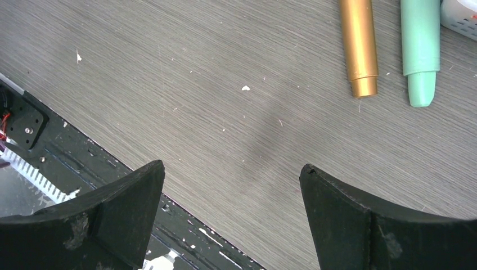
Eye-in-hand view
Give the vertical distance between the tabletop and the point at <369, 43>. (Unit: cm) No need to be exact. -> 3 cm
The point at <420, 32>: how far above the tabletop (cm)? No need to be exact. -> 3 cm
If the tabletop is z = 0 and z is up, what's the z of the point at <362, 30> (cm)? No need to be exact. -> 3 cm
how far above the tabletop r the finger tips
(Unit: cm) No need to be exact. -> 17 cm
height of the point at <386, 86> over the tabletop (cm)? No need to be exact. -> 0 cm
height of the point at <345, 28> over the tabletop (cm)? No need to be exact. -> 2 cm
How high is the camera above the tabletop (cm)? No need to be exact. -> 32 cm
